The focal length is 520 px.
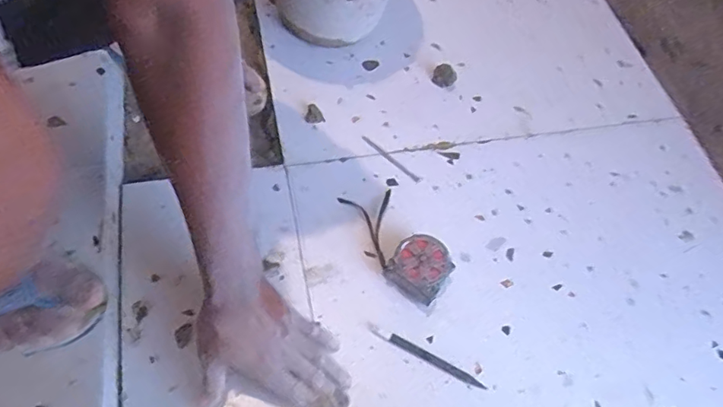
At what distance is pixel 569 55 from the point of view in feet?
2.762

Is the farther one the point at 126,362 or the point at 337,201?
the point at 337,201

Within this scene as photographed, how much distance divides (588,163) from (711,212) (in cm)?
16.3

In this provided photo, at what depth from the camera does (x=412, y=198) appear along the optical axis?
2.222ft

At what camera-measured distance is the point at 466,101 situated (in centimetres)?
78.2

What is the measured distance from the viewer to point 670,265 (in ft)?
2.123

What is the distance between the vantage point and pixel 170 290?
0.580m

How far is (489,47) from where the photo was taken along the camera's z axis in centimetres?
92.9

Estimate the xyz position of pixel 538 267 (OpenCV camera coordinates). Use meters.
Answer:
(0.214, 0.077, 0.645)

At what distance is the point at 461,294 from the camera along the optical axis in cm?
61.9

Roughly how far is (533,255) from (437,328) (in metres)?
0.157

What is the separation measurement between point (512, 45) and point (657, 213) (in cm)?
37.9

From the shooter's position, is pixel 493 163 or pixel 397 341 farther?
pixel 493 163

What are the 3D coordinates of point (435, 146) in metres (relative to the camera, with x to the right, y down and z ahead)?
(0.102, -0.079, 0.724)

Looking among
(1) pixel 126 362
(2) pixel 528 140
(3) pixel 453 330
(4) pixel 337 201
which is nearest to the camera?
(1) pixel 126 362

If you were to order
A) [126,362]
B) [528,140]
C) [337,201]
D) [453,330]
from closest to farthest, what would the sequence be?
1. [126,362]
2. [453,330]
3. [337,201]
4. [528,140]

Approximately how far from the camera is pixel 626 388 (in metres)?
0.573

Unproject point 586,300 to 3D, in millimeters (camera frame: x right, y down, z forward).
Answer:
(265, 113, 630)

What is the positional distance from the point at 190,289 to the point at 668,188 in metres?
0.624

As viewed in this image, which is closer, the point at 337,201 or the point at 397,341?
the point at 397,341

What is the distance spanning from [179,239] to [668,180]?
0.636 metres

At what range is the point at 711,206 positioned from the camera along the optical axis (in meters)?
0.695

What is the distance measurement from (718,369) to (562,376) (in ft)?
0.580
